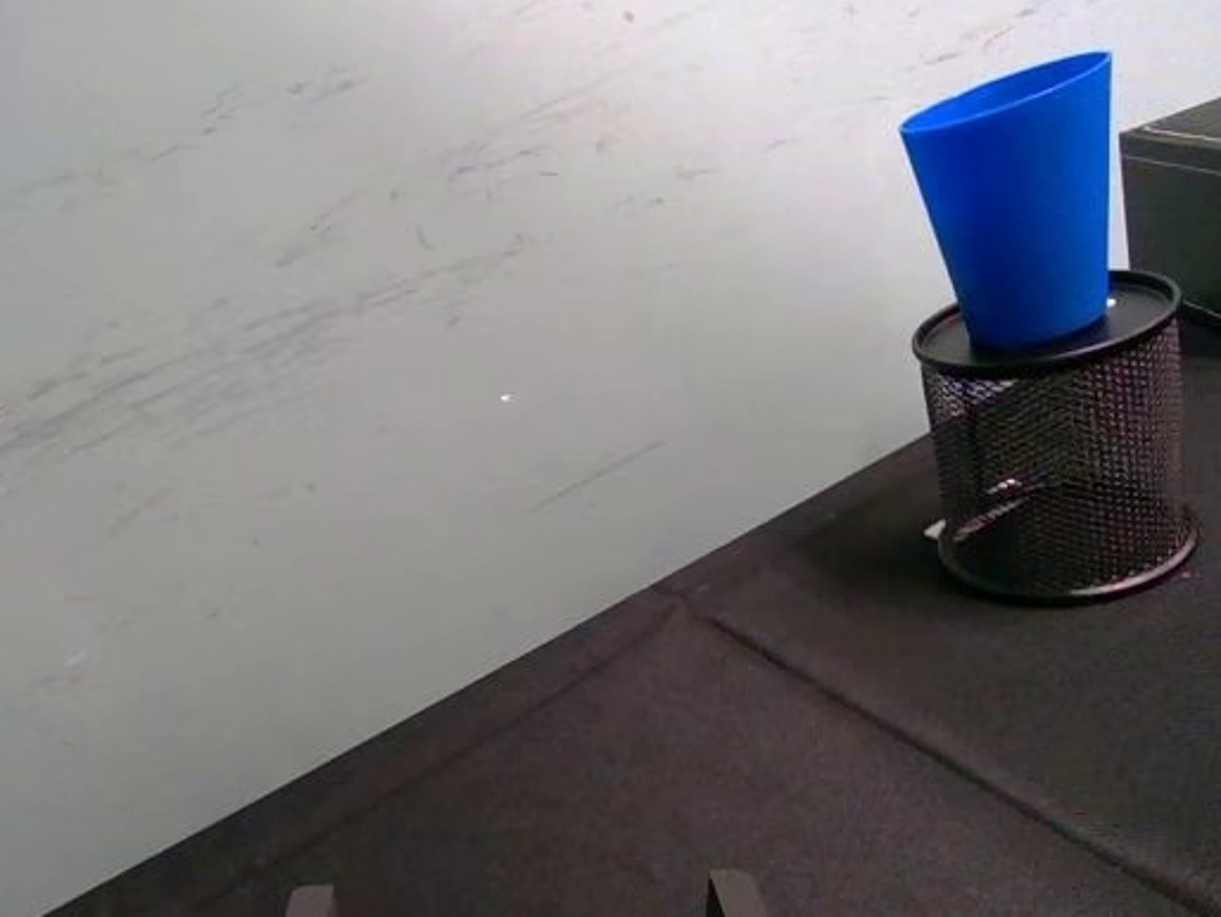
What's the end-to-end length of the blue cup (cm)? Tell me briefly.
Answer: Roughly 9.6 centimetres.
